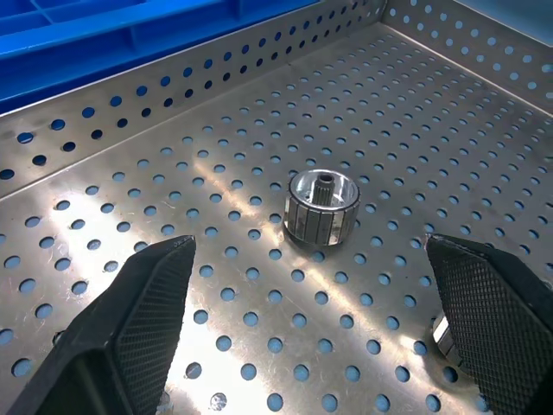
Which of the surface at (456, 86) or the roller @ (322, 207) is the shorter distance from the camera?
the roller @ (322, 207)

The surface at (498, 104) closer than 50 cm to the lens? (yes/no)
yes

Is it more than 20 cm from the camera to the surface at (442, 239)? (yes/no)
no

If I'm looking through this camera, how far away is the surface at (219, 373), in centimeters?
roughly 14.7 cm

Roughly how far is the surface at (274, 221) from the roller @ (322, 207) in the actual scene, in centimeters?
roughly 4.0 cm

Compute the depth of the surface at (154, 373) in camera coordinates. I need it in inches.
roughly 2.7 in

